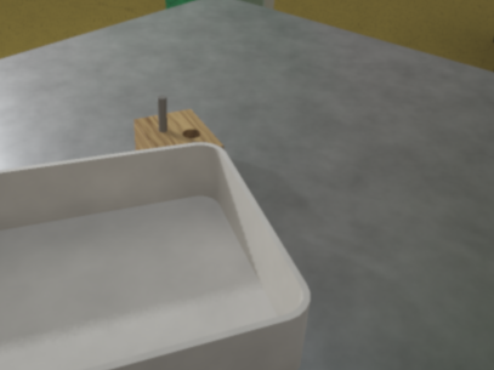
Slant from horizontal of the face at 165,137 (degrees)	1
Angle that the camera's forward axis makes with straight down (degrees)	55
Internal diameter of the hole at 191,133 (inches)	0.8
